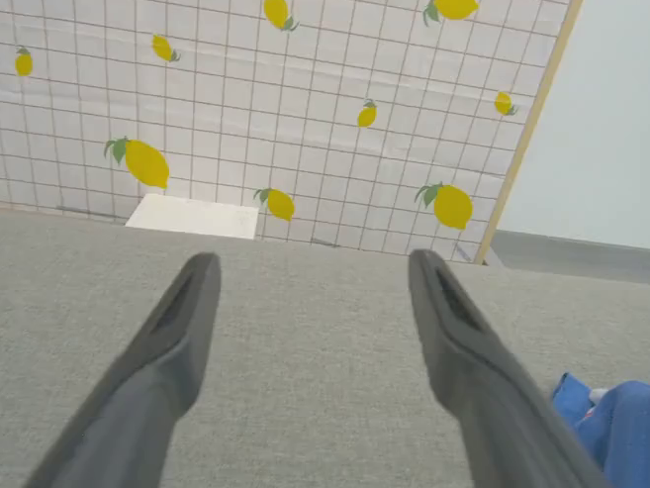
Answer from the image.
Prompt: Between point (566, 107) and point (235, 365), which is nearer the lens?
Options: point (235, 365) | point (566, 107)
Response: point (235, 365)

Prompt: From where this photo was taken, how far away is point (60, 31)?
Options: 29.8 inches | 64.7 inches | 140.5 inches | 13.7 inches
Response: 29.8 inches

Prompt: In this picture, how far from the camera is point (308, 456)?
Options: 31.0 inches | 9.4 inches | 56.2 inches | 17.1 inches
Response: 9.4 inches

Prompt: Between point (308, 456) and point (211, 449), what's the distance?
Options: 1.9 inches | 3.8 inches
Response: 1.9 inches

Prompt: Is point (211, 449) nearer the camera than point (375, 209) is?
Options: Yes | No
Response: Yes

Prompt: Find the distance between point (62, 379) and the camera.
Options: 3.8 inches | 9.9 inches | 16.0 inches | 6.1 inches
Response: 9.9 inches

